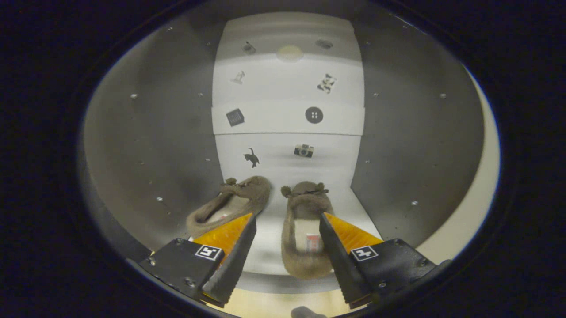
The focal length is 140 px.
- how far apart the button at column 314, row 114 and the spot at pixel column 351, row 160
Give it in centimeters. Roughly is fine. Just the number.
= 15
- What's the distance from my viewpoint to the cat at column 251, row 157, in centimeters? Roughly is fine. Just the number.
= 32
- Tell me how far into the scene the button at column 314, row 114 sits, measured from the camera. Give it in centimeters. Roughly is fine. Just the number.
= 27
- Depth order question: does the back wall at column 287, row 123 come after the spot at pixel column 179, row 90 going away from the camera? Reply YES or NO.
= YES
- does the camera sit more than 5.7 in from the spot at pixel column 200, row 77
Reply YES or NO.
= YES
